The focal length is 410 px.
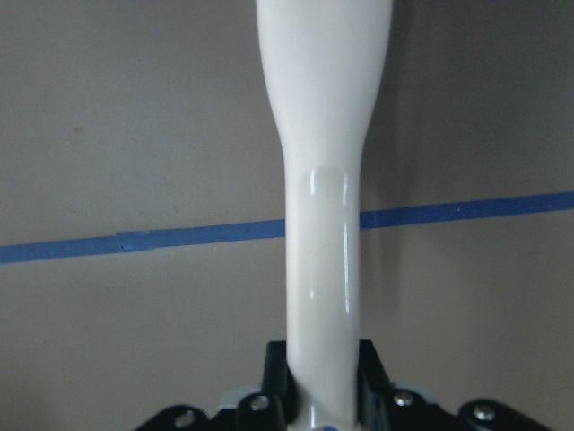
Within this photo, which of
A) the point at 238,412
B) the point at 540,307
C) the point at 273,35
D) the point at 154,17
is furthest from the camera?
the point at 540,307

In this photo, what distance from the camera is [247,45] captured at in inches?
6.91

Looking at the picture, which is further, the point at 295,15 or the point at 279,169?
the point at 279,169

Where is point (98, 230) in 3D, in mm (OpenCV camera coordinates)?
(-97, 9, 207)

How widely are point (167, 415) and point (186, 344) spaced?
137mm

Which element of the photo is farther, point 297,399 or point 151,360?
point 151,360

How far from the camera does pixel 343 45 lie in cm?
12.6

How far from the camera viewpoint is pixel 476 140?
0.20 metres

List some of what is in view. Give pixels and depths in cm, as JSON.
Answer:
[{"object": "brush handle", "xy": [326, 180], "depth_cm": 13.4}]

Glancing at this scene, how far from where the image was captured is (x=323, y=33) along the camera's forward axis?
12.5 centimetres

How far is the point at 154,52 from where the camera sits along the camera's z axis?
176 millimetres

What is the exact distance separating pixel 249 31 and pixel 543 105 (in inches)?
5.43

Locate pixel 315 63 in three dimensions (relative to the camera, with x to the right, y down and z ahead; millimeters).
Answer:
(7, -46, 127)

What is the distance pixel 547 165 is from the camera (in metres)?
0.20

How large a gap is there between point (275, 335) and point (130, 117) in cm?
13.8

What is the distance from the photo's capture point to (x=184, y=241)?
0.21 meters

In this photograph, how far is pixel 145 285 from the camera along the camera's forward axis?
22.0cm

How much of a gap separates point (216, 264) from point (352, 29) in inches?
5.35
